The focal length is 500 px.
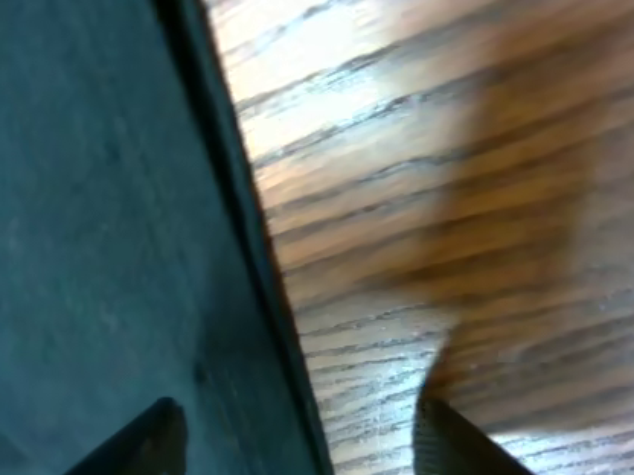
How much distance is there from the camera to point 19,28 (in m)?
0.083

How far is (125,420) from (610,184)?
0.357 feet

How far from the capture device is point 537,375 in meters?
0.086

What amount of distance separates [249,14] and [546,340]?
7.0 centimetres

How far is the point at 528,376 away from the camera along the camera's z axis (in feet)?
0.285

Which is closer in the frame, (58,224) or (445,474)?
(445,474)

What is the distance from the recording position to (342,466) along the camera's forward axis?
102mm

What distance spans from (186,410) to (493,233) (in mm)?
74

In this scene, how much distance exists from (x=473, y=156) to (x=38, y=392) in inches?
4.38

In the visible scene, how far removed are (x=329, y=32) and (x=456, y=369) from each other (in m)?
0.061

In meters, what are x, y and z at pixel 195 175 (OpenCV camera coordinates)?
(-0.021, -0.011, 0.086)

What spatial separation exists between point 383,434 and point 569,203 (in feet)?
0.179

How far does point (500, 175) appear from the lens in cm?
7.5

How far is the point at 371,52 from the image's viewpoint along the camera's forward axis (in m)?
0.073

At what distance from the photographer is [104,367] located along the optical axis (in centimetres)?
10.8

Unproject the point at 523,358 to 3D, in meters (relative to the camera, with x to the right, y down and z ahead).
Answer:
(0.035, 0.021, 0.086)

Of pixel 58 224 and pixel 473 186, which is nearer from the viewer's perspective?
pixel 473 186

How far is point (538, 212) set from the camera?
76 millimetres

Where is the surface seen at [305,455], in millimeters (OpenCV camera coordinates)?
(-2, 46, 103)

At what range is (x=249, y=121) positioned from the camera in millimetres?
80
